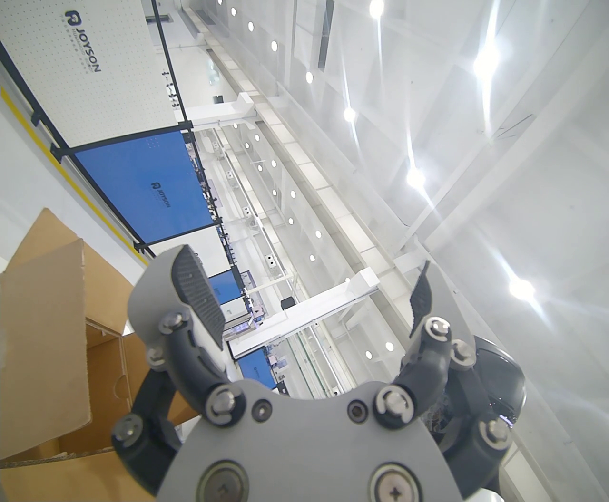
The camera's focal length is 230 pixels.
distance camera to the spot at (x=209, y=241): 3.5 m
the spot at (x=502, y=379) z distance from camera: 0.4 m
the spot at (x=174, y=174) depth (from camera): 2.4 m
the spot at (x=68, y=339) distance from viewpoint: 0.2 m
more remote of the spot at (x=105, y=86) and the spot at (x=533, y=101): the spot at (x=533, y=101)
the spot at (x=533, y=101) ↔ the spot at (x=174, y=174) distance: 4.7 m
